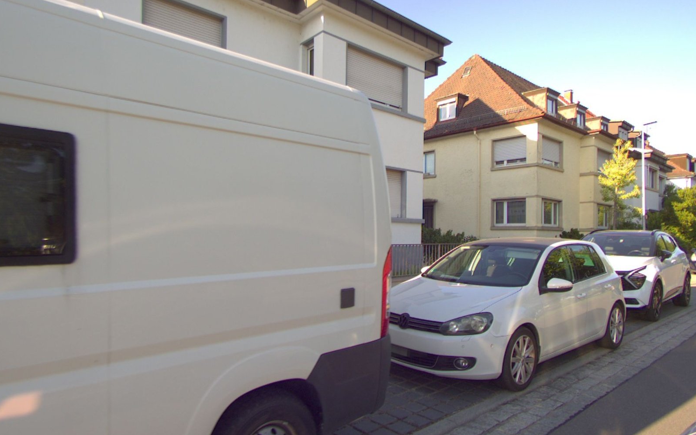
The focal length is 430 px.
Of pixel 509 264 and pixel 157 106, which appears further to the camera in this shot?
pixel 509 264

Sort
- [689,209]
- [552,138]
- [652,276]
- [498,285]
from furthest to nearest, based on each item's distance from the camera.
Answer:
[689,209], [552,138], [652,276], [498,285]

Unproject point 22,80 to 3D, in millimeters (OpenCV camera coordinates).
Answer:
(-1179, -477, 1553)

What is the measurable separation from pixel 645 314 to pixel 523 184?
14663 millimetres

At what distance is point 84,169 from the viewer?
5.37 feet

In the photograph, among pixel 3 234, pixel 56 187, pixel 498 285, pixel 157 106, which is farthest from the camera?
pixel 498 285

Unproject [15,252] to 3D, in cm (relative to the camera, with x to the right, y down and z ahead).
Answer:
(-115, 12, 147)

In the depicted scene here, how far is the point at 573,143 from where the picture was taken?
2393cm

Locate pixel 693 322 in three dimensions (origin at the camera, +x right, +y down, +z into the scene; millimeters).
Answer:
(5908, 1736, 7557)

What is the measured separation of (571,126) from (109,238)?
2529 centimetres

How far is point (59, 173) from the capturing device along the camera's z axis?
1.60 meters

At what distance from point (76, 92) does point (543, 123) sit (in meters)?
22.9

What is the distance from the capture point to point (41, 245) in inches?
58.7

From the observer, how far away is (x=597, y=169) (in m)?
24.2

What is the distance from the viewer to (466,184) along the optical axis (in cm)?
2420

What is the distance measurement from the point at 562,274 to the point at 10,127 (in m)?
4.84

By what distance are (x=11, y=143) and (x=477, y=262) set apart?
5.87m

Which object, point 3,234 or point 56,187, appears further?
point 56,187

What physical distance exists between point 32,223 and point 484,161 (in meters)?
23.6

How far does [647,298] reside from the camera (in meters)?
7.61

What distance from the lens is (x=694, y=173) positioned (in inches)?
1720

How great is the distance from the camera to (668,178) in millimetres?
37113
